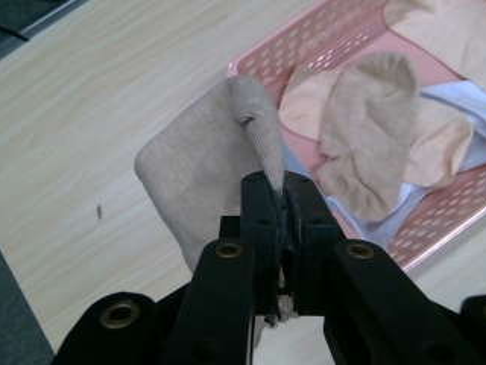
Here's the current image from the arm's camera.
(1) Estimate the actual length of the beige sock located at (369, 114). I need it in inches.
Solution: About 6.0 inches
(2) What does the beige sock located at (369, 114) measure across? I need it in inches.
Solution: About 3.2 inches
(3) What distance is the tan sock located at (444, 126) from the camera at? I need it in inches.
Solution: About 12.1 inches
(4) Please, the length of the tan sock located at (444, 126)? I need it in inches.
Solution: About 3.0 inches
